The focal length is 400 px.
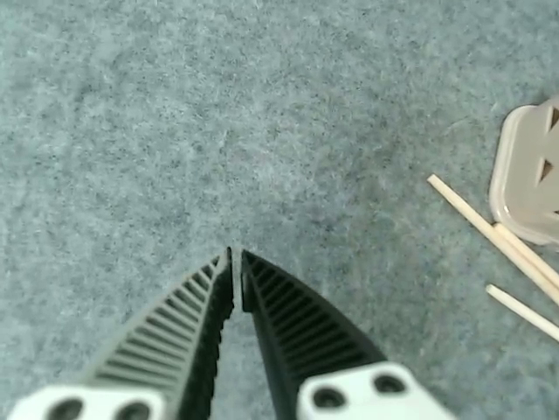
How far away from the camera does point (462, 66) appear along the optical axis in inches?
7.02

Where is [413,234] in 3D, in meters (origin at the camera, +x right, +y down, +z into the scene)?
(0.059, 0.011, 0.166)

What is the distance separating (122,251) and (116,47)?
0.08m

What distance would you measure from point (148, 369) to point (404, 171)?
0.13 m

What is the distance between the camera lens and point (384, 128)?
0.17 metres

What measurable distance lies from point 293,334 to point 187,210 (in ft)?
0.25

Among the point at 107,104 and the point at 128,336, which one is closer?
the point at 128,336

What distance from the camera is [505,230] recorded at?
0.558 ft

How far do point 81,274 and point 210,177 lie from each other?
2.30 inches

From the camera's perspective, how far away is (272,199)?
15.8 centimetres

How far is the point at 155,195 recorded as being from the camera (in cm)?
15.1

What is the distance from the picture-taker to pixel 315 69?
0.544 ft

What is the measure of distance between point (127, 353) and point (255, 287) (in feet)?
0.12

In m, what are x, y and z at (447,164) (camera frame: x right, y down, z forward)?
(0.076, -0.020, 0.171)

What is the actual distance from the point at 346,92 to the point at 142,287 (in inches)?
4.45

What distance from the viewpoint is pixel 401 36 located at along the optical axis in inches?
6.90

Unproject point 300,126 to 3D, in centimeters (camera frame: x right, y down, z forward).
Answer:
(1.2, -3.4, 16.2)

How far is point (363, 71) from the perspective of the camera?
17.0cm

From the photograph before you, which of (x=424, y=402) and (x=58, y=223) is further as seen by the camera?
(x=58, y=223)

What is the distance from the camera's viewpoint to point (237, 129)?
158mm

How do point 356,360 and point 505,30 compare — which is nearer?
point 356,360
